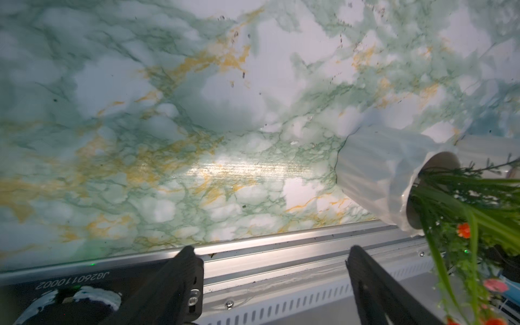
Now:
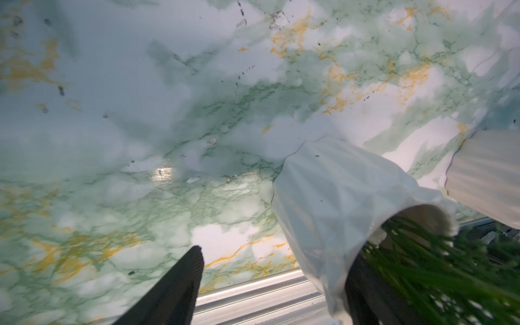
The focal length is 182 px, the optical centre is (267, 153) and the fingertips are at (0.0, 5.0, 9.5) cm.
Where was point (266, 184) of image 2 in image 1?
[334, 153]
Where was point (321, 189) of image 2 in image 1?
[386, 147]
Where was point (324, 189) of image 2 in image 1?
[388, 147]
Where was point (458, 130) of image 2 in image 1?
[453, 132]
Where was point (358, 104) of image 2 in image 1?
[394, 104]
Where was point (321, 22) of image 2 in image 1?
[380, 50]
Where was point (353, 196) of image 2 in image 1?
[409, 147]
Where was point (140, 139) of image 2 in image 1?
[273, 110]
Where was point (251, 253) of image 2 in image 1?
[315, 205]
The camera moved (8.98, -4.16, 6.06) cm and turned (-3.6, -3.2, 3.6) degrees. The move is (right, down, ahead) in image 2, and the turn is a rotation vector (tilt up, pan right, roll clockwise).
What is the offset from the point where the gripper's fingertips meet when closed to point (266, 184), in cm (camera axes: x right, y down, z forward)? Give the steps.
Match in image 1: (334, 153)
Lens distortion: small
With the camera's turn undone = (334, 153) rotated by (3.6, 3.2, -3.6) degrees = (345, 137)
Shift in x = 345 − 266 = 79 px
Pixels from centre = 345 − 267 = 78 px
Depth = (focal length × move right − pixels from centre × move ahead) ÷ shift = (182 × 8.98 − 78 × 6.06) ÷ 79 = (1634.36 − 472.68) ÷ 79 = 1161.68 ÷ 79 = 14.7 cm
Right of the camera ≈ -0.1 cm
Down from the camera ≈ 2.3 cm
Offset = (right, down, depth) − fingertips = (-0.1, 2.3, 14.7) − (0.0, 5.0, 9.5) = (-0.1, -2.7, 5.2) cm
Between the fingers? no
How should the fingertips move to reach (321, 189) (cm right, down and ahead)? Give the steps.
Match in image 1: (386, 147)
Lens distortion: small
With the camera's turn undone = (386, 147) rotated by (3.6, 3.2, -3.6) degrees = (401, 127)
Shift in x = 401 − 321 = 80 px
Pixels from centre = 401 − 267 = 134 px
Depth = (focal length × move right − pixels from centre × move ahead) ÷ shift = (182 × 8.98 − 134 × 6.06) ÷ 80 = (1634.36 − 812.04) ÷ 80 = 822.32 ÷ 80 = 10.3 cm
Right of the camera = (x − centre x) × depth ÷ focal length = (321 − 267) × 10.3 ÷ 182 = 3.1 cm
Down from the camera = (y − centre y) × depth ÷ focal length = (189 − 153) × 10.3 ÷ 182 = 2.0 cm
Offset = (right, down, depth) − fingertips = (3.1, 2.0, 10.3) − (0.0, 5.0, 9.5) = (3.1, -3.0, 0.8) cm
Between the fingers? no
